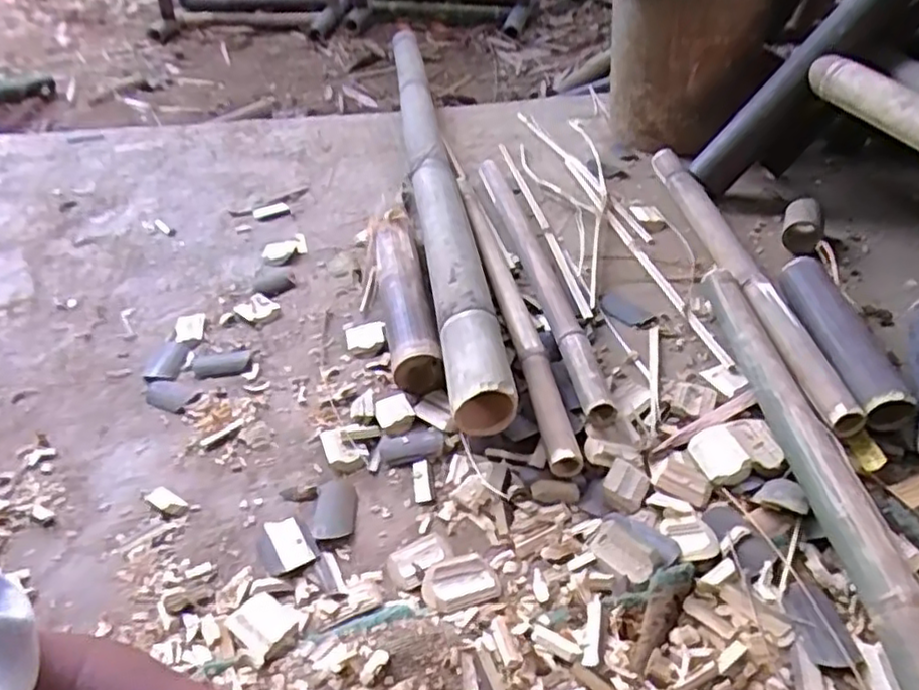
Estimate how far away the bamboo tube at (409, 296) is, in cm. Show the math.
Edges: (390, 219), (422, 396)
Real size: about 24.2 cm
Size in the image = sqrt((422 - 390)^2 + (396 - 219)^2) = 180 px
Focal length: about 690 px
Distance = focal length * real size / size in the image = 690 * 24.2 / 180 = 92.8 cm
